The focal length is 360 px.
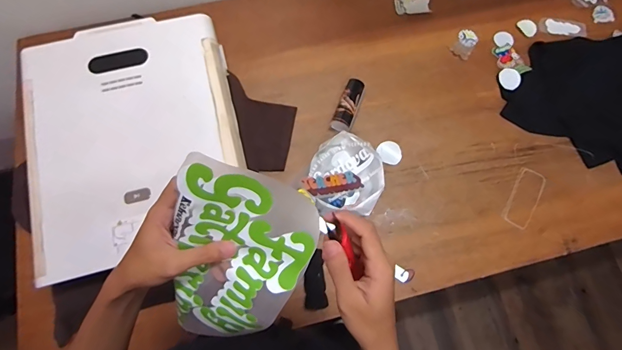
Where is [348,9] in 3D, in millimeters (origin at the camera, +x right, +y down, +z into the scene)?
(107, -475, 1031)

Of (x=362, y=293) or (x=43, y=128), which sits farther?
(x=43, y=128)

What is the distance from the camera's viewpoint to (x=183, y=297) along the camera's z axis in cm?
39.8

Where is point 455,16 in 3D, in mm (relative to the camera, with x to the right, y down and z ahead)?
(416, -456, 1039)

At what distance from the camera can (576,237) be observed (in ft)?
2.762

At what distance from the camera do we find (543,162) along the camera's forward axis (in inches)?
35.45

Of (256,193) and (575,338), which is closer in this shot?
(256,193)

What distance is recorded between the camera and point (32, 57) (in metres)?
0.757

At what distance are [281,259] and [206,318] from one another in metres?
0.121

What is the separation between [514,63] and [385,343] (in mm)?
920

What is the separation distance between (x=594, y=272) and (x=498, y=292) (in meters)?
0.456

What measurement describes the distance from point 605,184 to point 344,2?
825mm

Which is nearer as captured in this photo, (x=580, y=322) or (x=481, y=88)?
(x=481, y=88)

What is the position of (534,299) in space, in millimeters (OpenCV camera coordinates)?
(947, 527, 1529)

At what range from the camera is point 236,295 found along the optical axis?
0.370m

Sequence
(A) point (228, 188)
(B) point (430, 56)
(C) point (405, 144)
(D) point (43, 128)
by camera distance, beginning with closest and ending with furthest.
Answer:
(A) point (228, 188)
(D) point (43, 128)
(C) point (405, 144)
(B) point (430, 56)

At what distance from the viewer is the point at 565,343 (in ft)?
4.883

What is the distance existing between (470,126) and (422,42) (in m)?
0.284

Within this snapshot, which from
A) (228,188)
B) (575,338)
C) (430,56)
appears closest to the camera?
(228,188)

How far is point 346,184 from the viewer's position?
2.781 ft

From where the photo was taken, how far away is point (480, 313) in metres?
1.532

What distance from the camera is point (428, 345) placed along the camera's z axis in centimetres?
149.3

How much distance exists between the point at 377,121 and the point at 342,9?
36.4 cm
